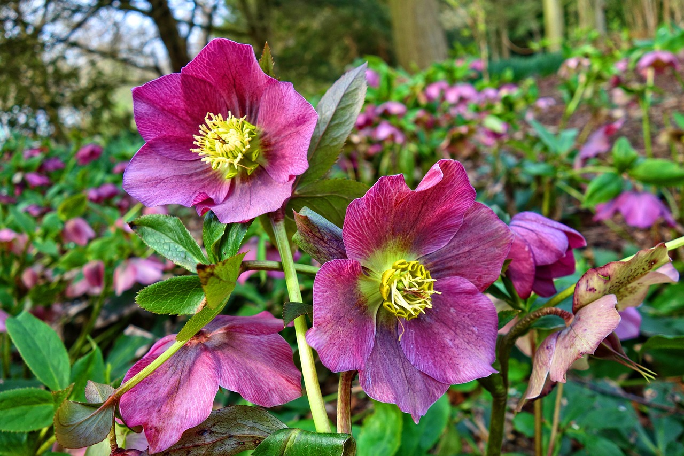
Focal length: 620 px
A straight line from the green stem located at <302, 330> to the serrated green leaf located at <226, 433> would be 37 millimeters long.
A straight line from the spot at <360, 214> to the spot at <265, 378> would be 58 millimeters long.
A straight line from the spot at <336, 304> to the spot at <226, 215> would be 47 millimeters long.
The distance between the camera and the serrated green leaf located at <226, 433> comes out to 183 millimeters.
